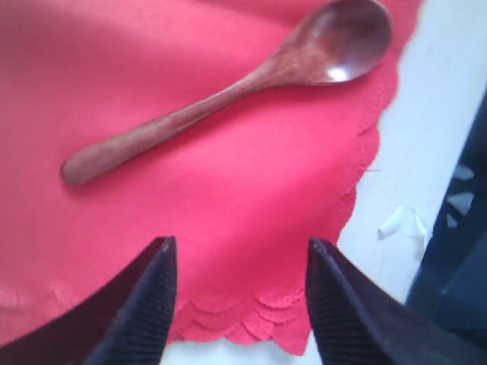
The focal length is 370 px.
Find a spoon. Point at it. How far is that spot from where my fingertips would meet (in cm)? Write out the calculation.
Where the fingertips would meet: pixel (247, 264), depth ~ 12.0 cm
Spoon: pixel (229, 91), depth ~ 19.6 cm
Forward = object depth - fingertip depth = 19.6 - 12.0 = 7.6 cm
Right of the fingertips ~ -0.8 cm
Down from the fingertips ~ -7.1 cm
Straight-line distance = sqrt(forward**2 + right**2 + down**2) = sqrt(7.6**2 + (-0.8)**2 + (-7.1)**2) = 10.4 cm
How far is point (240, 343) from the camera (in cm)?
24.2
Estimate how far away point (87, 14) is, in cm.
17.3
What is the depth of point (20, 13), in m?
0.167
